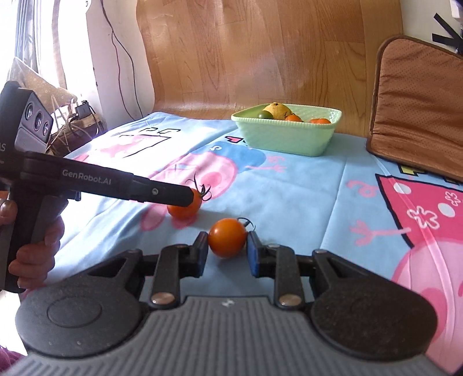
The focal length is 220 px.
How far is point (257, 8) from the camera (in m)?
0.366
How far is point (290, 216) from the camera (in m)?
0.195
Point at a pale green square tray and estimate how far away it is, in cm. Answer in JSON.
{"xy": [295, 137], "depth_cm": 29.3}
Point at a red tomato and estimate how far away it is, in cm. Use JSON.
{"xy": [227, 234], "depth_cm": 13.1}
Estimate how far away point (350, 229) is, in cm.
16.7
